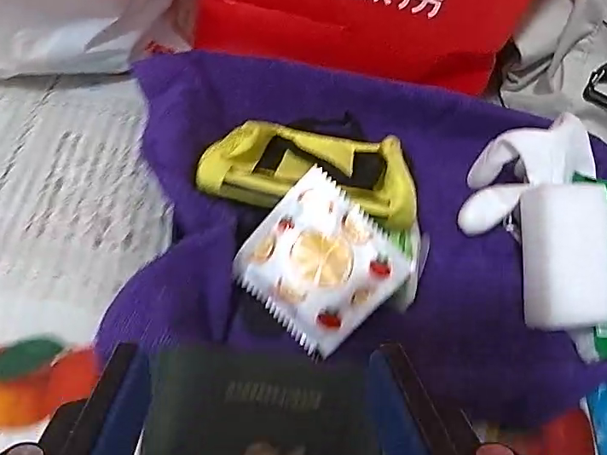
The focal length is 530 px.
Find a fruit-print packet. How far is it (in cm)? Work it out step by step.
Pixel: (324, 267)
Endpoints: (268, 215), (372, 314)
Span in pixels = √((372 − 268)² + (314 − 215)²) = 144 px
Real span ≈ 6.5 cm
Depth = focal length × real span / span in pixels = 530 × 6.5 / 144 = 23.9 cm
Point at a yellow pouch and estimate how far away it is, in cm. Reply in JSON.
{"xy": [311, 169], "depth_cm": 23.7}
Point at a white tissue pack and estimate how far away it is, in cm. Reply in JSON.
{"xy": [567, 262], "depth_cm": 25.1}
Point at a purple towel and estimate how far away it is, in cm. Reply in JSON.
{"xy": [354, 331], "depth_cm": 24.8}
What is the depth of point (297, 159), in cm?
26.7
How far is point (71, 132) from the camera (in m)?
0.296
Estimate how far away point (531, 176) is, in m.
0.275
